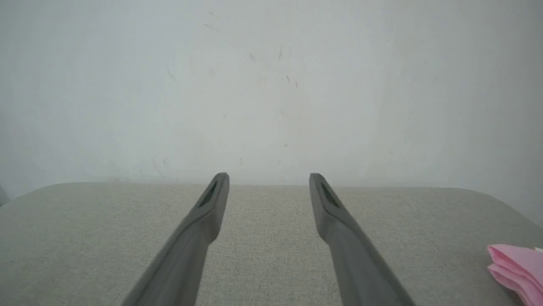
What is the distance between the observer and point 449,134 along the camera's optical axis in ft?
1.596

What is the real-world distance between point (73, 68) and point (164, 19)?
0.291m

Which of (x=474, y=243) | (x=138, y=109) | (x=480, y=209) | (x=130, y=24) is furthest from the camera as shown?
(x=138, y=109)

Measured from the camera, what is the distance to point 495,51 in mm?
400

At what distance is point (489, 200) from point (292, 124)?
0.427 m

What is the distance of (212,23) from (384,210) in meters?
0.495

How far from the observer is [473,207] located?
1.176ft

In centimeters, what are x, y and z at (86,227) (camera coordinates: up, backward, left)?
(-12.3, -33.2, 29.9)

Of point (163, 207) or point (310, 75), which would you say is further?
point (310, 75)

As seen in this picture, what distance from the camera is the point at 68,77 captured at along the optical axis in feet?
1.726

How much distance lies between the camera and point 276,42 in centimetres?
44.1

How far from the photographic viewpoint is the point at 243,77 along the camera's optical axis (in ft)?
1.576

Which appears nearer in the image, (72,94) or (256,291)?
(256,291)

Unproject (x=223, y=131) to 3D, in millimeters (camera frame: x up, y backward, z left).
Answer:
(52, -546, 120)

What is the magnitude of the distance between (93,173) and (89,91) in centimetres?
27.6

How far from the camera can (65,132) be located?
0.602 metres

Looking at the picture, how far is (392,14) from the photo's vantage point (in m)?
0.396

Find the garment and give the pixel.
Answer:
(510, 265)
